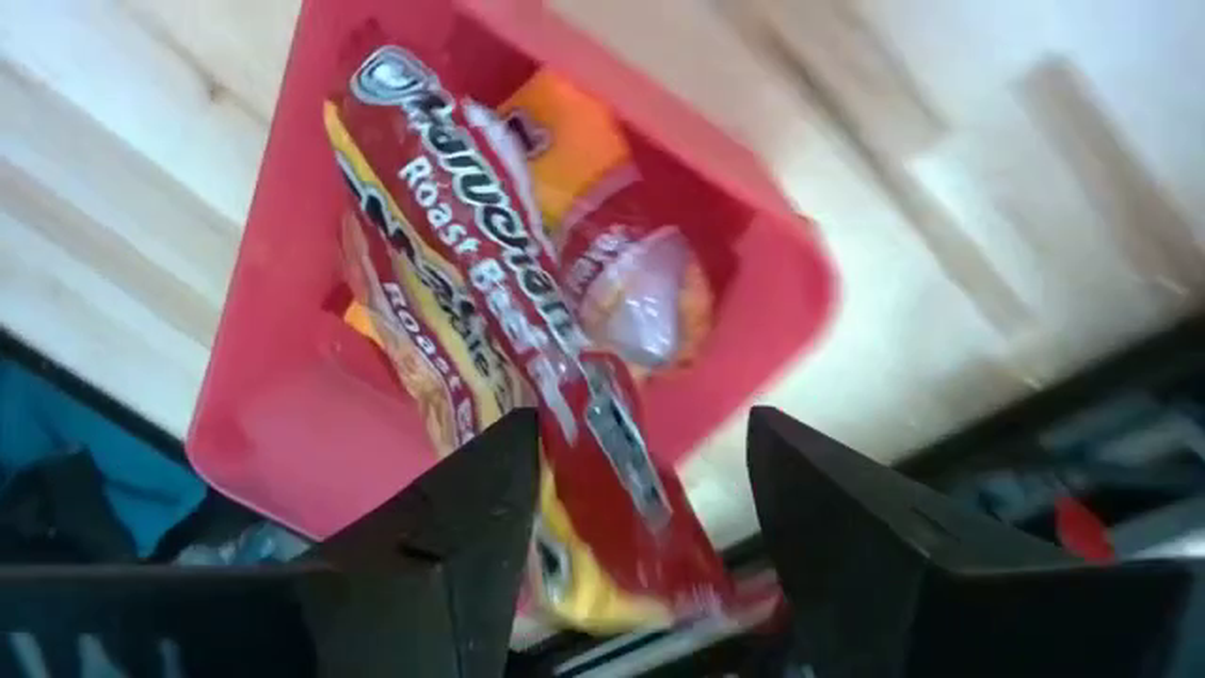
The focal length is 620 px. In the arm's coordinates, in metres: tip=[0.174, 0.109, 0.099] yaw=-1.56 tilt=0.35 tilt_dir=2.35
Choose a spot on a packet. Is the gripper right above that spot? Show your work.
Packet: at (462, 298)
Going straight down, the gripper lands at: (706, 271)
Error right in the picture ≈ -0.045 m
Error up in the picture ≈ 0.013 m, after correcting for the viewing angle (in raw pixels, the point is below the landing spot)
Picture right, in the arm's axes = (cos(yaw), sin(yaw)) = (cos(-1.56), sin(-1.56)) = (0.011, -1.000)
Picture up, in the arm's axes = (-sin(yaw), cos(yaw)) = (1.000, 0.011)
Move = error right × picture right + error up × picture up = -0.045 × (0.011, -1.000) + 0.013 × (1.000, 0.011) = (0.013, 0.045) m
Goal = tip + move = (0.174, 0.109) + (0.013, 0.045) = (0.187, 0.154) m
Length of the move = √(0.013² + 0.045²) = 0.047 m
Lined up (within 0.02 m)? 0.047 ≥ 0.02, so no
